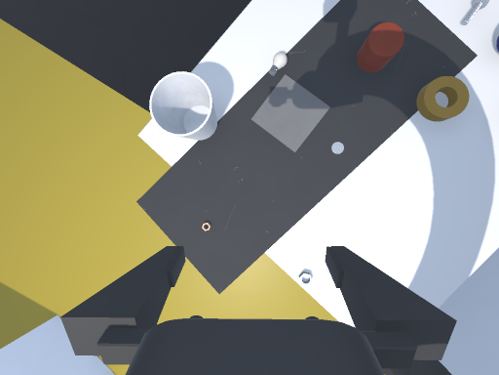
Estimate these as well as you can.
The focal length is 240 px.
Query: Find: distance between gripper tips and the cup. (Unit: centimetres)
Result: ~34.1 centimeters.
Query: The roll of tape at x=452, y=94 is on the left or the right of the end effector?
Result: Right.
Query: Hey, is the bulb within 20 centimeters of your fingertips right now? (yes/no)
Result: No.
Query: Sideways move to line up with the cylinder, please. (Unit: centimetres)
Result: Right by 17.9 centimeters.
